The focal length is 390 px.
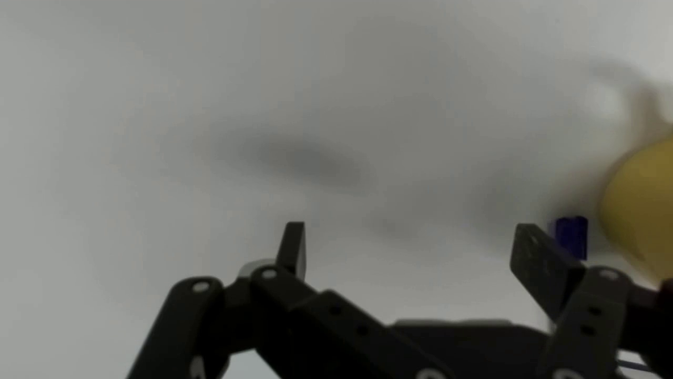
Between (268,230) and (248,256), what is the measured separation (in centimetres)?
2.5

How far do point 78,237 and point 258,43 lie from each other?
0.179 m

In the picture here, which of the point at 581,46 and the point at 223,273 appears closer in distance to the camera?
the point at 581,46

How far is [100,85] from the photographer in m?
0.213

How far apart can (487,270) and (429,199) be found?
0.069 metres

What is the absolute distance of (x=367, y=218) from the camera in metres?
0.246

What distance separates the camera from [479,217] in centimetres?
24.4

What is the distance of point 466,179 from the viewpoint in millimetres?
234

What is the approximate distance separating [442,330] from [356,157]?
0.479ft

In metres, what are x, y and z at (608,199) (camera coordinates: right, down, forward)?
(0.162, 0.005, 0.232)

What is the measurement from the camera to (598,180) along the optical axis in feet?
0.761

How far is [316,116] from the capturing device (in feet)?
0.717

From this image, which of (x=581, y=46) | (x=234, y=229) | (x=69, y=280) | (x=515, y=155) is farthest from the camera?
(x=69, y=280)

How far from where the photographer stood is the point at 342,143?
0.225 meters

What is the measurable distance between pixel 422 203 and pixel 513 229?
62 mm

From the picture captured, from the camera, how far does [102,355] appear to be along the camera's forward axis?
11.98 inches

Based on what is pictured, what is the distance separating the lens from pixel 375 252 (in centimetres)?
25.7

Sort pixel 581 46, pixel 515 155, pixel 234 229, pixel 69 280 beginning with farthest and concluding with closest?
1. pixel 69 280
2. pixel 234 229
3. pixel 515 155
4. pixel 581 46

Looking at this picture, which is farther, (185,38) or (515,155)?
(515,155)

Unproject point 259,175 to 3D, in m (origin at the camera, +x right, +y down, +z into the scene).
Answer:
(-0.048, -0.010, 0.235)

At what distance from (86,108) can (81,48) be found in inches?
1.29

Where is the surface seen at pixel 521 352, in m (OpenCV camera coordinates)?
(0.041, 0.036, 0.087)

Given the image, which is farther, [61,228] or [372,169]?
[61,228]
